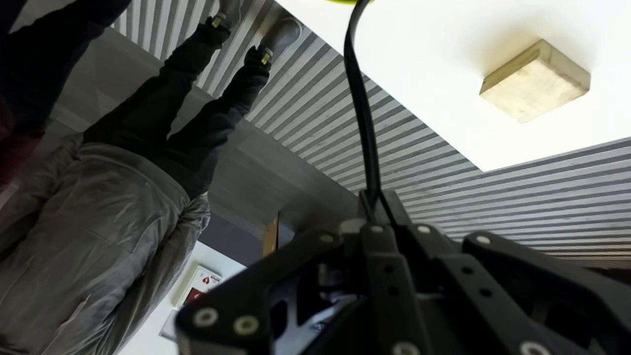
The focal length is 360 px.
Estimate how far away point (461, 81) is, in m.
0.44
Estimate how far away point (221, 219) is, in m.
4.97
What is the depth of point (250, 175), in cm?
331.3
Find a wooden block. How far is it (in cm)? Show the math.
Position in the image: (540, 80)
Edge pixels: (516, 56), (552, 109)
Size in the image = √((552 - 516)² + (109 - 56)²) = 64 px
Real size ≈ 7.0 cm
Distance from the camera = focal length × real size / size in the image = 360 × 7.0 / 64 = 39.4 cm
